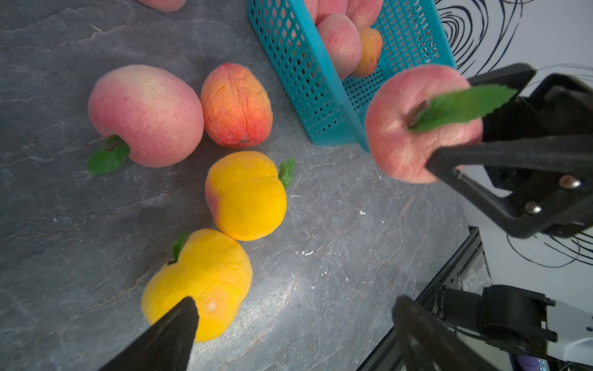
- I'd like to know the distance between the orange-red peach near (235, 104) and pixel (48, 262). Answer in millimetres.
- 179 millimetres
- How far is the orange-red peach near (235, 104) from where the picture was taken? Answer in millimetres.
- 184 millimetres
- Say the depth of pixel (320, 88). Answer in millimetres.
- 223 millimetres
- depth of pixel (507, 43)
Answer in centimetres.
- 48.8 centimetres
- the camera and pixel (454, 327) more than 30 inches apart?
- no
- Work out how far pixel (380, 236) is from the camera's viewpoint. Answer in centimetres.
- 36.3 centimetres
